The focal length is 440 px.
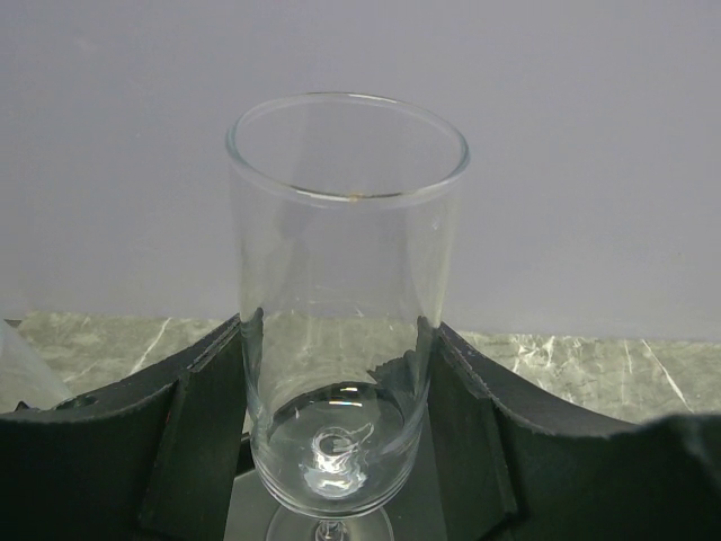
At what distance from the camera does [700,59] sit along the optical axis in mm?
229

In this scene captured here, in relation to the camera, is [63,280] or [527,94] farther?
[63,280]

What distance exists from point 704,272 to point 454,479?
1.163ft

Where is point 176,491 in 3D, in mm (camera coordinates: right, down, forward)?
(-34, 41, 81)

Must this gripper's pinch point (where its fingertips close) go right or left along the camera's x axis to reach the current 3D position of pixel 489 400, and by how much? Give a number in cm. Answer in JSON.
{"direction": "right", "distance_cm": 2.9}

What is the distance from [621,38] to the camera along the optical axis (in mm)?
222

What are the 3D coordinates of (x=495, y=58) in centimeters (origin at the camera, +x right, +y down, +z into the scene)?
(7.1, -11.3, 22.9)

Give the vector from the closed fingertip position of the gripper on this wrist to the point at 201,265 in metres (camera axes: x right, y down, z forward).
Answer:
(-0.113, -0.024, 0.183)

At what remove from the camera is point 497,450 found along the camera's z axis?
0.219 ft

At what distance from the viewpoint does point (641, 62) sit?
0.230 meters

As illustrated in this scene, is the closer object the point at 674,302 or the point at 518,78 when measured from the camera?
the point at 518,78

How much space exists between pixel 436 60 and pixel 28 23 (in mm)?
204

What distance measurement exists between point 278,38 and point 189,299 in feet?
0.713

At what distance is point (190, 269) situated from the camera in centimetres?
33.6

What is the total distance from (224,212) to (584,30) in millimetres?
233

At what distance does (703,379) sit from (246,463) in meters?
0.379

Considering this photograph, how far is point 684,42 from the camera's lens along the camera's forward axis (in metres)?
0.223

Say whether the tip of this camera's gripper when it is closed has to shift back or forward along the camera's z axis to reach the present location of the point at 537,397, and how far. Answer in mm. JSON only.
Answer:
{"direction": "back", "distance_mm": 68}

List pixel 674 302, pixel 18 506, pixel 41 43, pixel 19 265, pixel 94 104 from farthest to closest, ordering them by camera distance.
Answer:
pixel 674 302 > pixel 19 265 > pixel 94 104 > pixel 41 43 > pixel 18 506

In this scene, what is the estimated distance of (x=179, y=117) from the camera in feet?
0.824

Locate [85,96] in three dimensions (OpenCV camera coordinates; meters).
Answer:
(-0.152, -0.098, 0.242)

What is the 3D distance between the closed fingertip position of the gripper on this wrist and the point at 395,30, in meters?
0.158

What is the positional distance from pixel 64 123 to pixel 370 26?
0.183 meters

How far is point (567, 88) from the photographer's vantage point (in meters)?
0.240

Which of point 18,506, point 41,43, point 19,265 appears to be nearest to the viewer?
point 18,506

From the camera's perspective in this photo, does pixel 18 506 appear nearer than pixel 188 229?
Yes

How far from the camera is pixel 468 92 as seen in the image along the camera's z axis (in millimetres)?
242
